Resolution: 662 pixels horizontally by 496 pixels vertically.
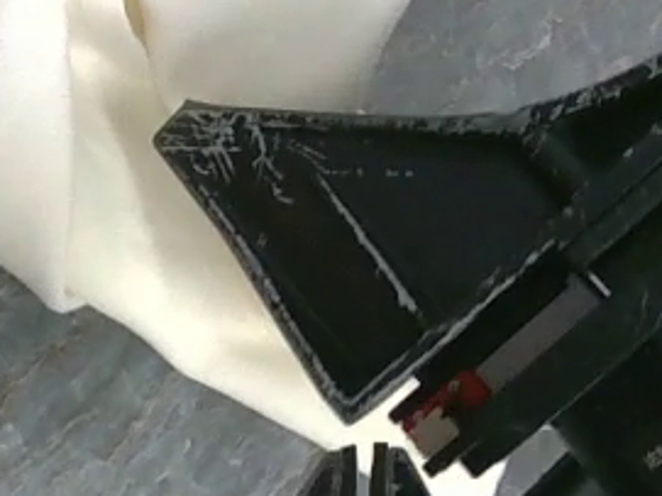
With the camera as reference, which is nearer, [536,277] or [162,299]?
[536,277]

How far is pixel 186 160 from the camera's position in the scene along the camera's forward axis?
0.684 ft

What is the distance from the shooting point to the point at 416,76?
1.129ft

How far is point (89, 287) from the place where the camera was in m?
0.23

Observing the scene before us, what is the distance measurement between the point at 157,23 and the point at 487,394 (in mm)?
111

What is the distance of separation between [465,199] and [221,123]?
0.185 feet

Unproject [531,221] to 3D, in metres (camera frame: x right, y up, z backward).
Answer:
(0.037, 0.005, -0.178)

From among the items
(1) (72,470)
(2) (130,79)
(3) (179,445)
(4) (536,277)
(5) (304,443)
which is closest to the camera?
(4) (536,277)

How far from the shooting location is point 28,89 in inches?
8.04

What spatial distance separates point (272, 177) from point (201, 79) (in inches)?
1.62

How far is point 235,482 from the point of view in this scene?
0.953 ft

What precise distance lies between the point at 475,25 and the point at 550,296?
0.21 meters

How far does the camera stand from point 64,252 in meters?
0.22

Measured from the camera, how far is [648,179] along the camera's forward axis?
163mm

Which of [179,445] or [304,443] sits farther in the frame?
[304,443]

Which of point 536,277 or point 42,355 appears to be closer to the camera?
point 536,277

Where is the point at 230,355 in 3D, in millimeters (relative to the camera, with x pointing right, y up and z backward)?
(-27, -29, -259)

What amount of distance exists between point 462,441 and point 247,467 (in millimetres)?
132

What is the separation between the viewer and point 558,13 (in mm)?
409

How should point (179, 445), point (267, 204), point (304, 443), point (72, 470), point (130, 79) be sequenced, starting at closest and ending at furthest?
point (267, 204)
point (130, 79)
point (72, 470)
point (179, 445)
point (304, 443)

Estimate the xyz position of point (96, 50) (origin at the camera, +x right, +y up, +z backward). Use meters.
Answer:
(-0.052, 0.044, -0.222)

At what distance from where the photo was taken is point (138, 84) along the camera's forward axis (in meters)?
0.23

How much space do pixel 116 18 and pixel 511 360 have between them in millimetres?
117
